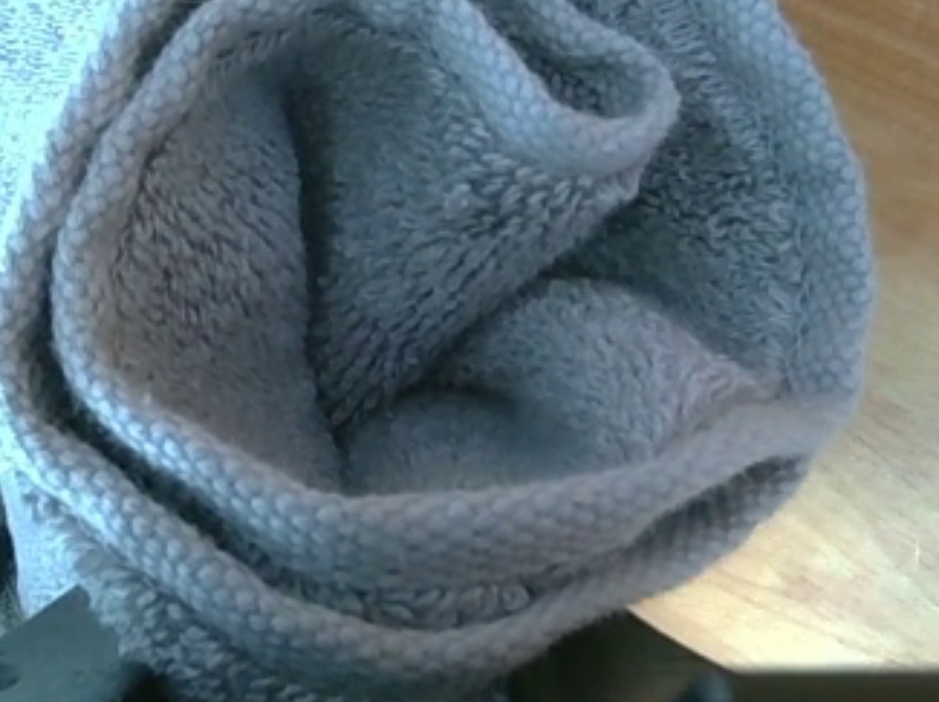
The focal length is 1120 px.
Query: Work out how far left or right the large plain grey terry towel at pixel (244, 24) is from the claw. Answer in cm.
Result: Left: 0.8 cm
